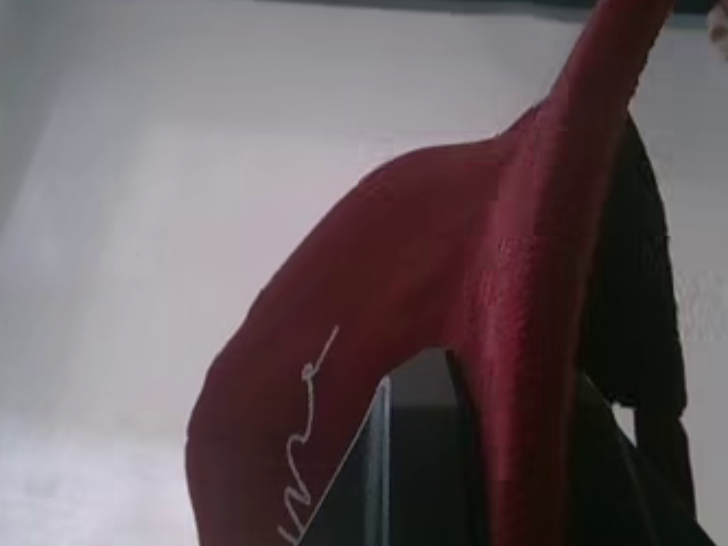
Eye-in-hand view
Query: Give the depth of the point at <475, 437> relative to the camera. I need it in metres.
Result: ~0.073 m
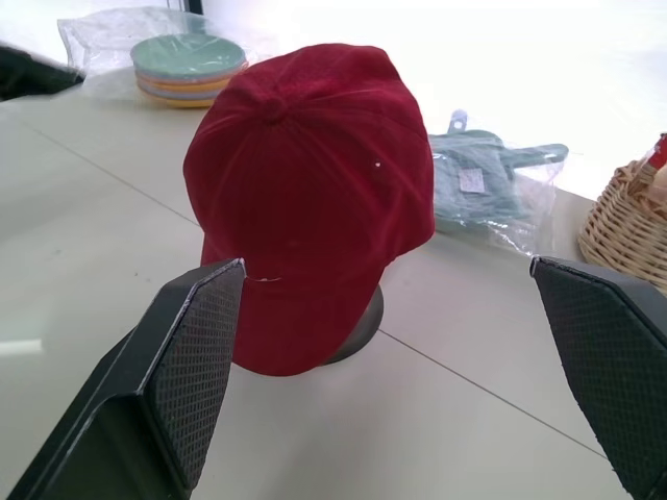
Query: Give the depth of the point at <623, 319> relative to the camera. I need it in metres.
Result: ~0.069 m
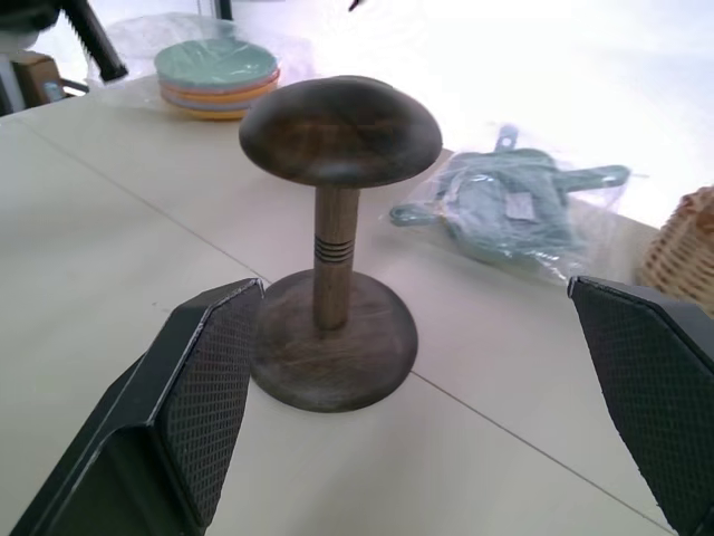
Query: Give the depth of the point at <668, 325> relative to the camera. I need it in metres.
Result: ~0.070 m
